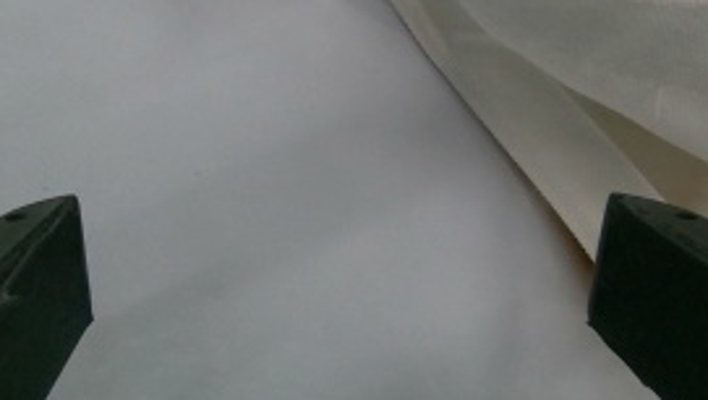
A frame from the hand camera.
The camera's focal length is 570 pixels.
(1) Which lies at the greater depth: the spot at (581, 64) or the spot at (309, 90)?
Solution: the spot at (309, 90)
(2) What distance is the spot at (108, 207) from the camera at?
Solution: 0.145 metres
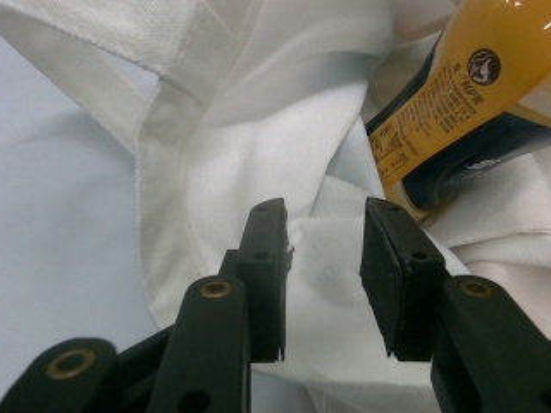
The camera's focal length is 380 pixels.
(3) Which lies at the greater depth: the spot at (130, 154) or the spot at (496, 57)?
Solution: the spot at (130, 154)
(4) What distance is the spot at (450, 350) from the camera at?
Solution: 0.067 metres
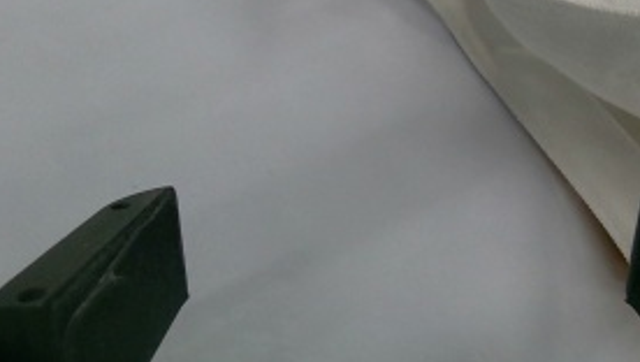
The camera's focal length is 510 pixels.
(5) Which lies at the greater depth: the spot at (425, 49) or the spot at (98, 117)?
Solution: the spot at (425, 49)
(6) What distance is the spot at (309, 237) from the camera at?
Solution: 0.158 metres
